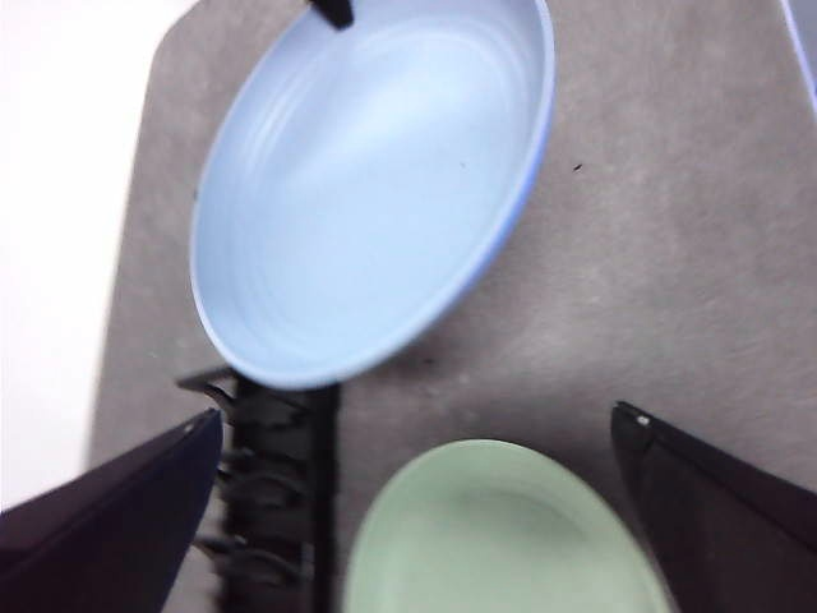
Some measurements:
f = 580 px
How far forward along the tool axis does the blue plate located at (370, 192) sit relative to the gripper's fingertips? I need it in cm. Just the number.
17.5
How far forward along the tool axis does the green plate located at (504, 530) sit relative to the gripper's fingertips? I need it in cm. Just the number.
15.3
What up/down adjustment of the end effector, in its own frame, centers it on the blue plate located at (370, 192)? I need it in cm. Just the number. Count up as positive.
+2.5
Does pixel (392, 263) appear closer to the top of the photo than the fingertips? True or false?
True
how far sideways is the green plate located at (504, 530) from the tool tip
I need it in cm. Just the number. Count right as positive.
+5.0
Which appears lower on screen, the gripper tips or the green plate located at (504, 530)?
The green plate located at (504, 530)
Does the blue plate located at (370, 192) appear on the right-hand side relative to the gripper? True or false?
False
